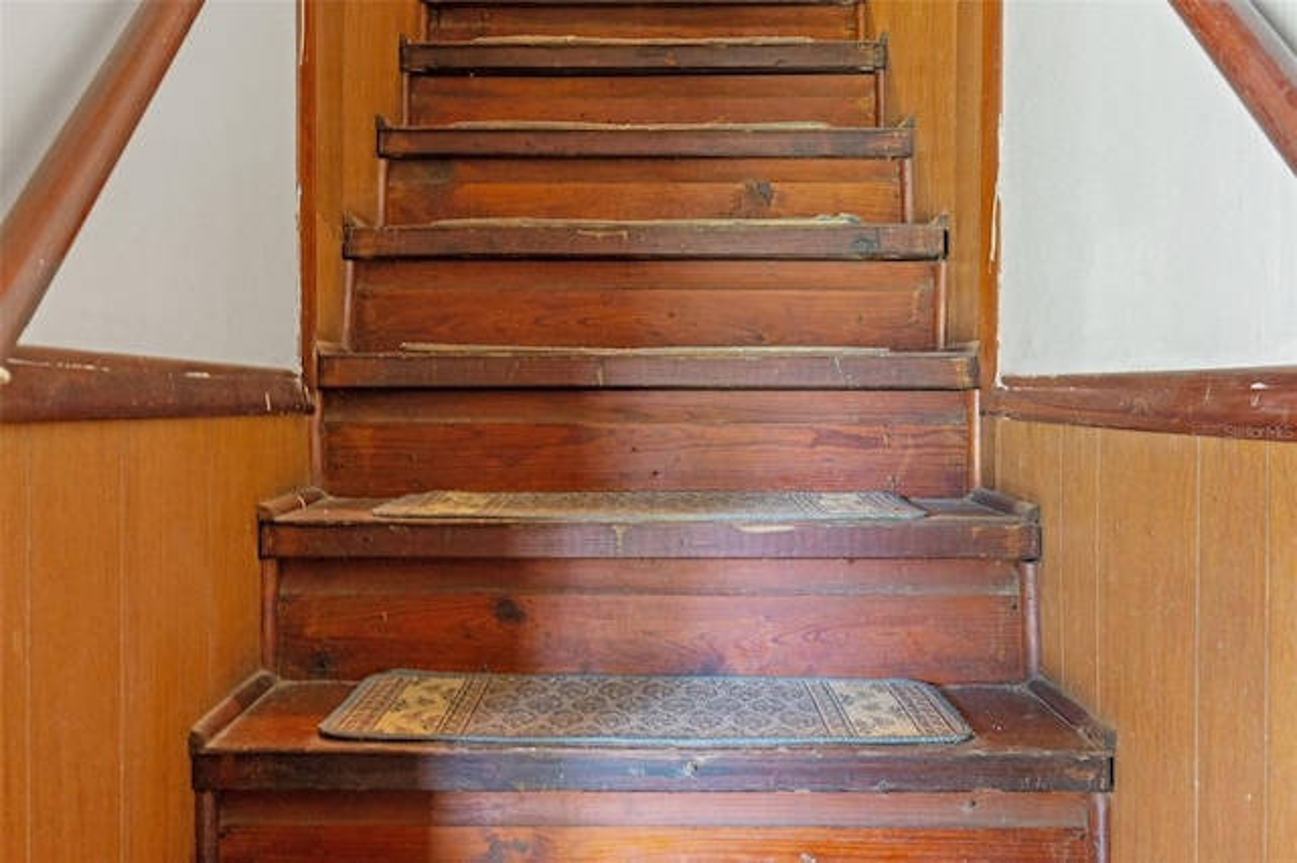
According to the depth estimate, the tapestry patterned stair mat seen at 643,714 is 1.4 meters from the camera.
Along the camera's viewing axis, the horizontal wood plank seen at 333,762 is 1.3 meters out.
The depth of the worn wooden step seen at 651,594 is 1.5 meters.
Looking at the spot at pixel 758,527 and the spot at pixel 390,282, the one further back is the spot at pixel 390,282.
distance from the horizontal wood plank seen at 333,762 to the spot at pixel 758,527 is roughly 0.5 meters
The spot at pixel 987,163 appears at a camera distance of 1.7 meters.
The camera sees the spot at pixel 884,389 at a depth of 1.7 meters.
